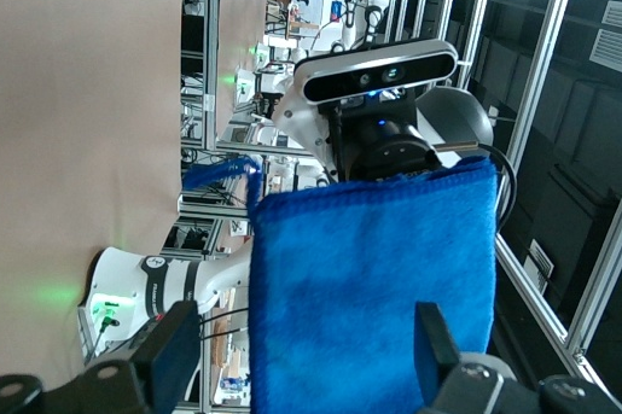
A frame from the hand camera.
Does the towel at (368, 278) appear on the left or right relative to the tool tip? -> right
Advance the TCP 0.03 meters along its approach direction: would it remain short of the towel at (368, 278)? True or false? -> true
